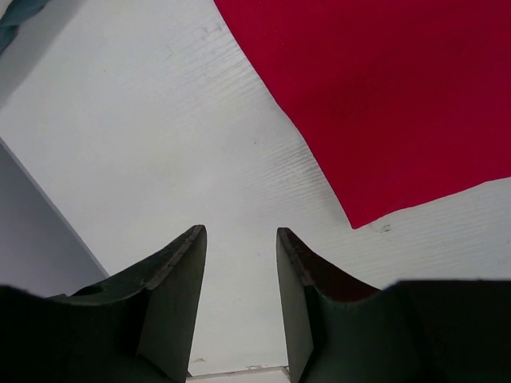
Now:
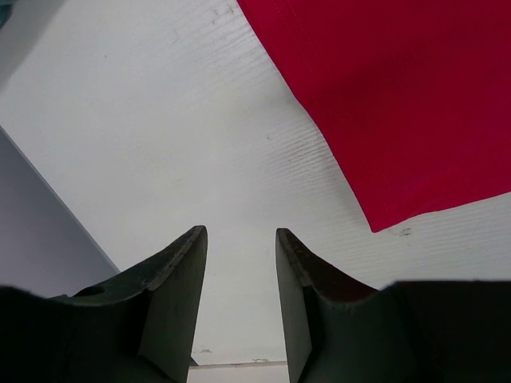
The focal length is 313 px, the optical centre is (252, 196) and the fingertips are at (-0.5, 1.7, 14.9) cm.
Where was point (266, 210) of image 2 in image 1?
[256, 212]
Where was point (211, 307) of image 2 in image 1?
[206, 313]
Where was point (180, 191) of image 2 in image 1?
[174, 197]
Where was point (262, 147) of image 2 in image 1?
[250, 151]
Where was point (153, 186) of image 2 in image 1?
[148, 193]
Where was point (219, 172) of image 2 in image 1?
[210, 177]
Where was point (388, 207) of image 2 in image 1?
[366, 204]
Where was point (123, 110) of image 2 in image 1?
[119, 120]
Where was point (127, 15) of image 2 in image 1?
[125, 33]
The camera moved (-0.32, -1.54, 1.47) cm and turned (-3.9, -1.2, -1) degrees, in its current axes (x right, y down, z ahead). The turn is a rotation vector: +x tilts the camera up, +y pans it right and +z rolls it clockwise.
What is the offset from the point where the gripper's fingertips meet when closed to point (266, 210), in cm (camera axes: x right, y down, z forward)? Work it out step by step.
Match in image 1: (256, 212)
Lens distortion: small
Without the rotation = (256, 212) rotated by (3.9, 1.2, 1) degrees = (262, 191)
Parallax in y = 191 - 210 = -19 px
Pixels from centre = 191 - 196 = -5 px
Depth = (focal length × move down - pixels from centre × move ahead) / parallax = (313 × (-1.54) - (-5) × 1.47) / (-19) = (-482.02 - (-7.35)) / (-19) = -474.67 / (-19) = 25.0 cm
Right of the camera = (x - centre x) × depth / focal length = (266 - 252) × 25.0 / 313 = 1.1 cm
Down from the camera = (y - centre y) × depth / focal length = (210 - 196) × 25.0 / 313 = 1.1 cm
Offset = (right, down, depth) - fingertips = (1.1, 1.1, 25.0) - (-0.5, 1.7, 14.9) = (1.6, -0.6, 10.1) cm
Between the fingers? no
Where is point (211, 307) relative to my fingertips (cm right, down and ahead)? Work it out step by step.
Match in image 1: (206, 313)
Lens distortion: small
Without the rotation = (206, 313) rotated by (3.9, 1.2, 1) degrees = (212, 288)
Parallax in y = 288 - 307 = -19 px
Pixels from centre = 288 - 196 = 92 px
Depth = (focal length × move down - pixels from centre × move ahead) / parallax = (313 × (-1.54) - 92 × 1.47) / (-19) = (-482.02 - 135.24) / (-19) = -617.26 / (-19) = 32.5 cm
Right of the camera = (x - centre x) × depth / focal length = (211 - 252) × 32.5 / 313 = -4.3 cm
Down from the camera = (y - centre y) × depth / focal length = (307 - 196) × 32.5 / 313 = 11.5 cm
Offset = (right, down, depth) - fingertips = (-4.3, 11.5, 32.5) - (-0.5, 1.7, 14.9) = (-3.8, 9.8, 17.6) cm
Between the fingers? no
